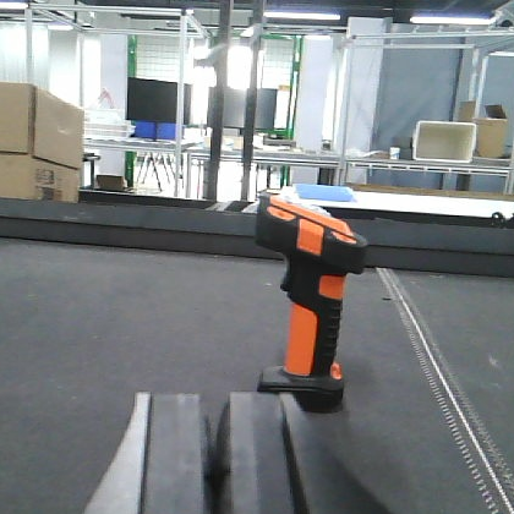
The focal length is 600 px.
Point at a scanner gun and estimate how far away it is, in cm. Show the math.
Position in the image: (312, 295)
Edge pixels: (310, 203), (310, 410)
Apparent size = 410 - 203 = 207 px
Physical size ≈ 17.4 cm
Depth = focal length * physical size / apparent size = 600 * 17.4 / 207 = 50.4 cm
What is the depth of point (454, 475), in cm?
44.3
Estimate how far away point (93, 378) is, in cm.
57.5
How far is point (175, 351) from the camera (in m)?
0.648
